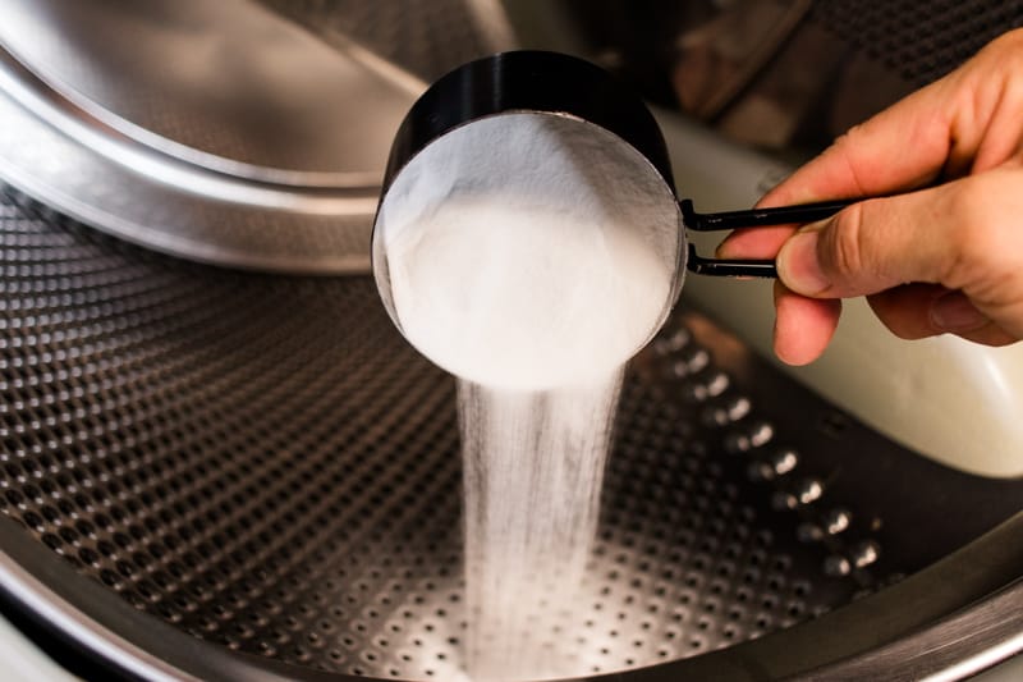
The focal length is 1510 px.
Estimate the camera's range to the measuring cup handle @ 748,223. 0.363 m
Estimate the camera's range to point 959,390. 0.453 m
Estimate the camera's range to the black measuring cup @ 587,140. 0.374 m
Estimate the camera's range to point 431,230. 0.375 m
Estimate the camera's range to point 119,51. 0.508 m
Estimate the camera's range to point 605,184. 0.376 m
